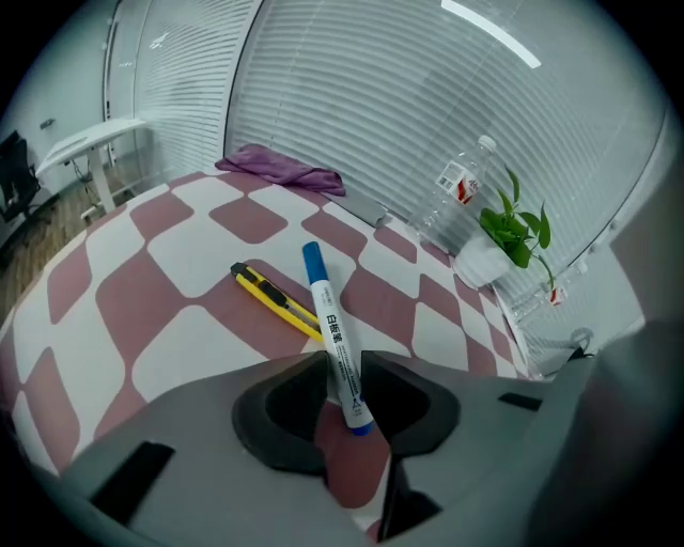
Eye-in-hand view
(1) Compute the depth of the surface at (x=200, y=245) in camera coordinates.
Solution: 121 mm
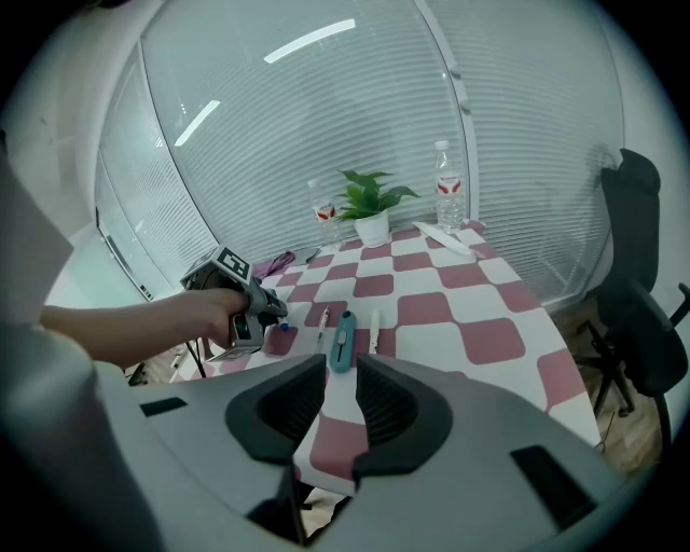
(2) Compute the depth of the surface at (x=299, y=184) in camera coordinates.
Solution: 522 mm
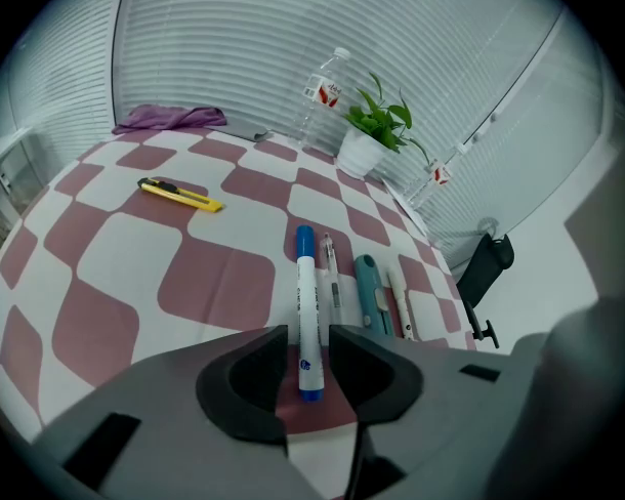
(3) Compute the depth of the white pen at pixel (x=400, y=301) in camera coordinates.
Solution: 166 mm
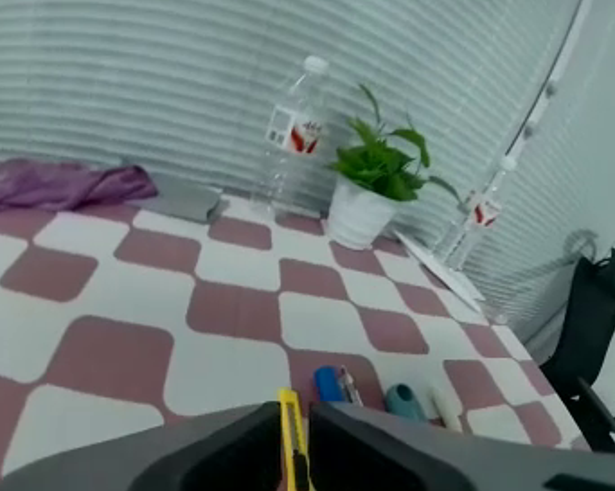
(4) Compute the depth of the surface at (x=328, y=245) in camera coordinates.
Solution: 409 mm
